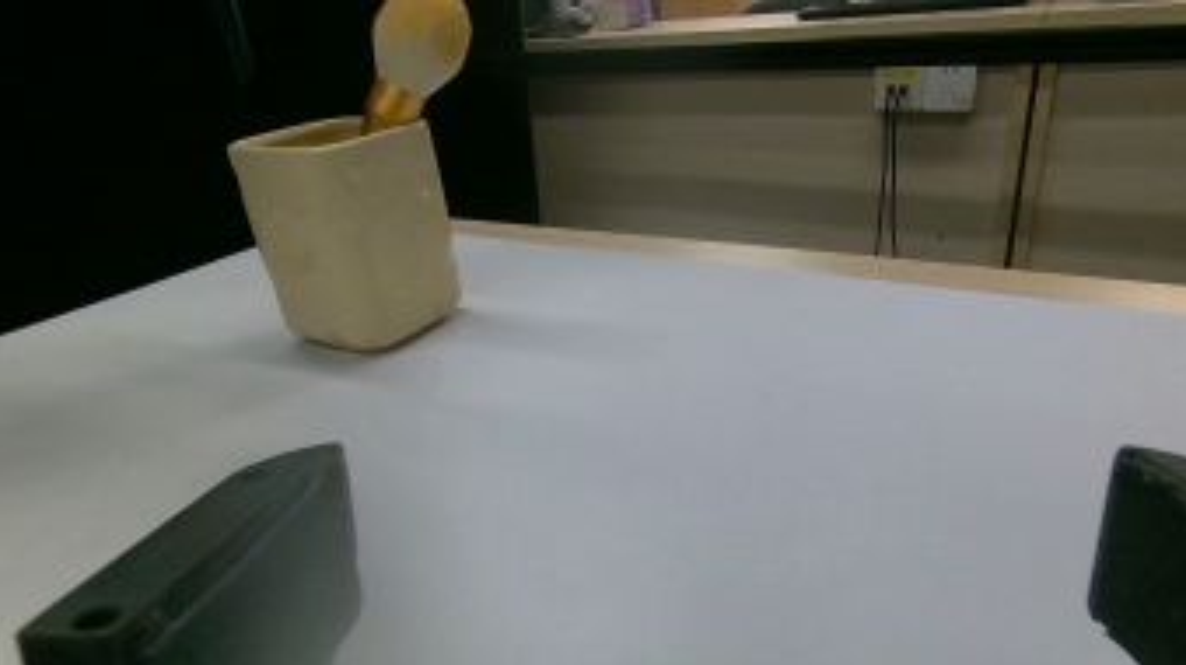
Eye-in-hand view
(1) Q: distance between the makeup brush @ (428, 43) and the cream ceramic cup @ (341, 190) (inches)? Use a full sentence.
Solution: The makeup brush @ (428, 43) and the cream ceramic cup @ (341, 190) are 3.3in apart.
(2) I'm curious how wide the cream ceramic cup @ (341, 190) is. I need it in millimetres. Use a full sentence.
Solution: Edge to edge, the cream ceramic cup @ (341, 190) spans 95mm.
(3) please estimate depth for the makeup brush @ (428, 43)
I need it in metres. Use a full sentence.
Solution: The makeup brush @ (428, 43) has a depth from the camera of 0.370m.
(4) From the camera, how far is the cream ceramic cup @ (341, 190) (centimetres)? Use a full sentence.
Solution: The cream ceramic cup @ (341, 190) appears at a camera distance of 36.1cm.
